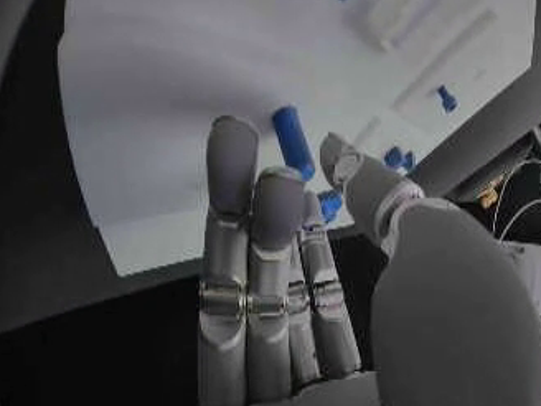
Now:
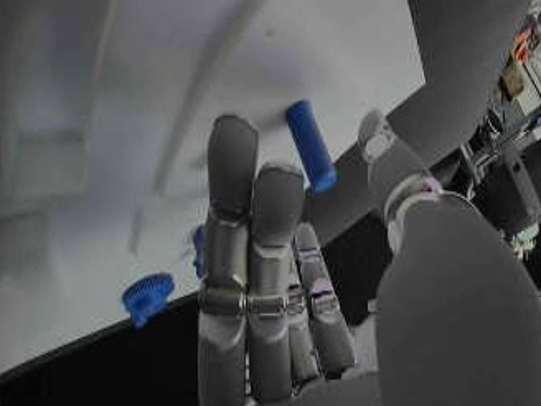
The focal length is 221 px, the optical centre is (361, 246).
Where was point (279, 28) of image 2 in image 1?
[489, 32]
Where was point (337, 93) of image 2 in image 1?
[493, 70]
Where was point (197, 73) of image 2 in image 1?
[456, 42]
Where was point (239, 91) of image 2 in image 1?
[465, 59]
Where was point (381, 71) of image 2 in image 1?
[513, 60]
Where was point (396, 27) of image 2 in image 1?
[526, 35]
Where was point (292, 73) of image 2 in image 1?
[484, 55]
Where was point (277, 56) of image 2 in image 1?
[483, 45]
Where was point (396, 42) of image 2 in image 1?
[524, 43]
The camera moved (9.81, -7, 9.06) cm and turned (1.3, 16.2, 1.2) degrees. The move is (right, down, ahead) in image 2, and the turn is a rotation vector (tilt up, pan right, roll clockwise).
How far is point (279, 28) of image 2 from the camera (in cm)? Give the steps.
Same point in image 1: (489, 32)
Lens distortion: too large to triangulate
Estimated depth: about 7.2 cm
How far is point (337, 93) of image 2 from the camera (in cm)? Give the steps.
Same point in image 1: (493, 70)
Lens distortion: too large to triangulate
Estimated depth: about 13.2 cm
